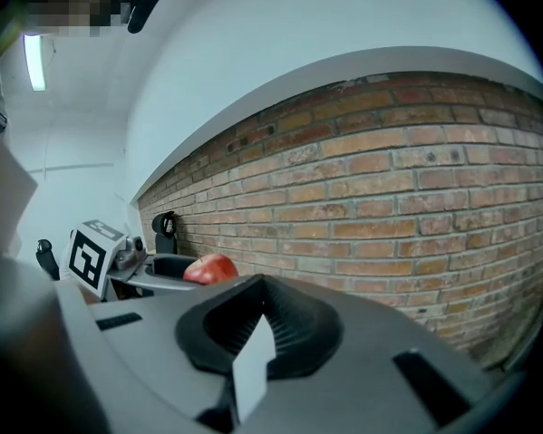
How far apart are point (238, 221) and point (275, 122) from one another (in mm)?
392

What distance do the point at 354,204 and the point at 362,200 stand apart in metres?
0.021

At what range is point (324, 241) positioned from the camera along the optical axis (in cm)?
39.4

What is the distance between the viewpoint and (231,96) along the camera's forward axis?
292 millimetres

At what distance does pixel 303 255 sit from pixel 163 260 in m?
0.377

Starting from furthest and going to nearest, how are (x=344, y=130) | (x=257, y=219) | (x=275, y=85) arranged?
(x=257, y=219) → (x=344, y=130) → (x=275, y=85)

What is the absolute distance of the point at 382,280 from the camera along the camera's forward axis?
320 mm

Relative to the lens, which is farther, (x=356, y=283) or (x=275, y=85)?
(x=356, y=283)

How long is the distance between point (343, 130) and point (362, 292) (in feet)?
1.559

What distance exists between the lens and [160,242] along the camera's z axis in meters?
0.808

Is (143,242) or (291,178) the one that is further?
(143,242)

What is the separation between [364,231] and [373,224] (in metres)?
0.029

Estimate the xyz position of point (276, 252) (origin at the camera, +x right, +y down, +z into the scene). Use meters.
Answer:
(0.016, 0.127, 0.486)

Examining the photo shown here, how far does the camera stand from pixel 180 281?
0.138 m

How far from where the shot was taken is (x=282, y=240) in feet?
1.525

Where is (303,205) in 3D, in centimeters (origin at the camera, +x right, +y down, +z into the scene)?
(9.6, -3.6, 41.0)

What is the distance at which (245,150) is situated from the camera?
1.550 feet

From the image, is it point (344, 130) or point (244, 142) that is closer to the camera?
point (344, 130)

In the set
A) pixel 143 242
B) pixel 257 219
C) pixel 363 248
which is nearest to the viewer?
pixel 363 248

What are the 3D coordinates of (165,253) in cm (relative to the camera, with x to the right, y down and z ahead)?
(-65.8, 23.3, 71.8)

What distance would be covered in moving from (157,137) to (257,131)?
2.059ft

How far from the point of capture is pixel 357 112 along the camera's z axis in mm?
275

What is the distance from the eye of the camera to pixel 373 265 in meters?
0.330
